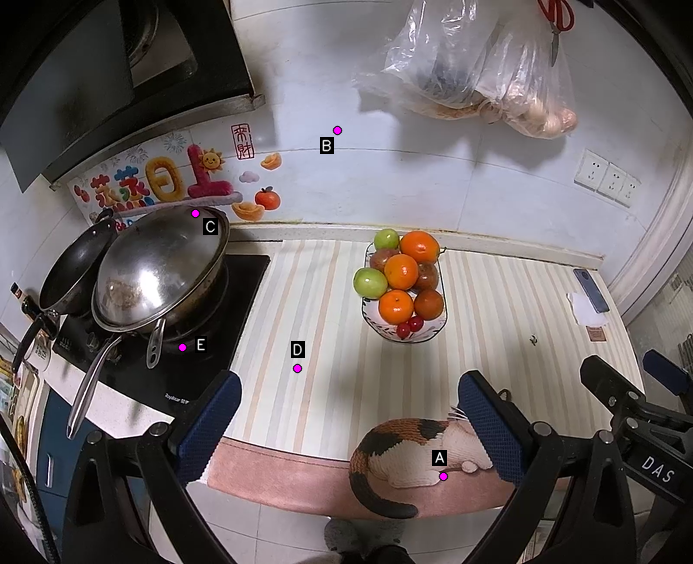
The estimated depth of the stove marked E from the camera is 43.7 cm.
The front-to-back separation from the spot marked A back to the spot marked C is 12.6 cm.
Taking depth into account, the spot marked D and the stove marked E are 23.7 cm apart.
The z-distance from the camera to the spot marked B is 42.5 cm.
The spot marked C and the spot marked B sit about 31.5 cm from each other.
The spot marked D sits 43.2 cm from the camera.
